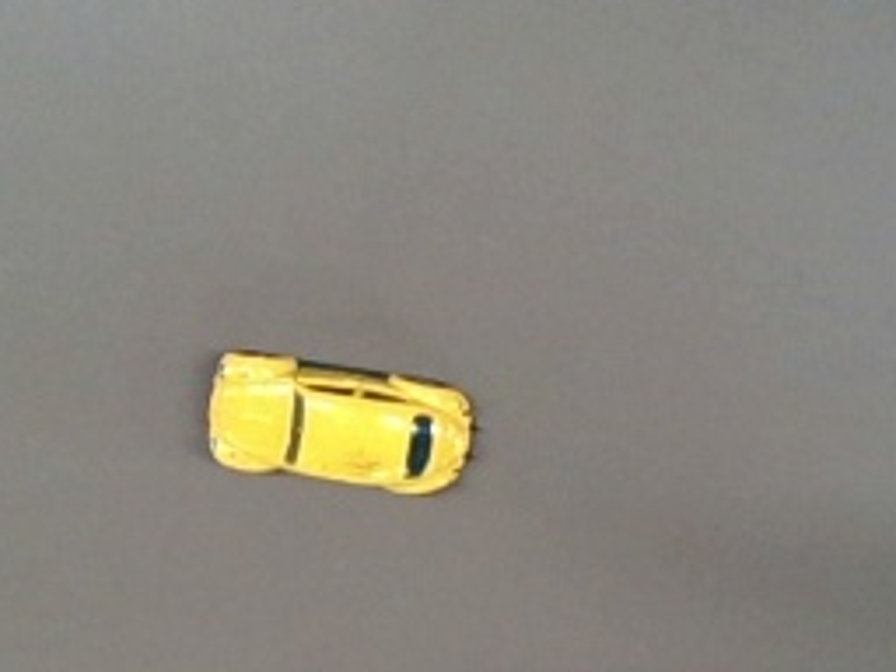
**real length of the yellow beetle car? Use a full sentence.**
The longest side of the yellow beetle car is approximately 10.6 cm.

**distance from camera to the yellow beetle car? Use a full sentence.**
The range from the camera to the yellow beetle car is 54.0 cm.

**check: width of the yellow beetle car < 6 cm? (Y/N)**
Y

